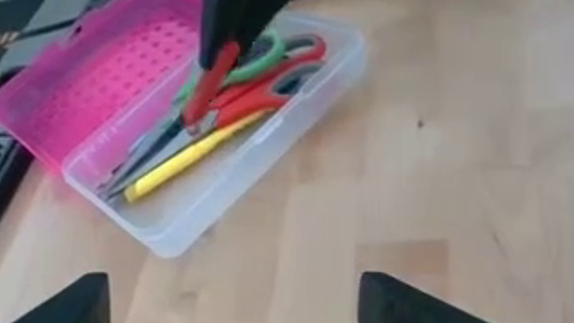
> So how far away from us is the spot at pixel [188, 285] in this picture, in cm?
35.9cm
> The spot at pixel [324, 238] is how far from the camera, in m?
0.355m
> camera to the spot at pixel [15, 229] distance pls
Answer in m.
0.446m
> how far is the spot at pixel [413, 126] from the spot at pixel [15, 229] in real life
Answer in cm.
31.2cm
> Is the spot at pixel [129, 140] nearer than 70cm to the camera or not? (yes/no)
yes
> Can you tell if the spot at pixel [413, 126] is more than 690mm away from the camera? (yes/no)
no
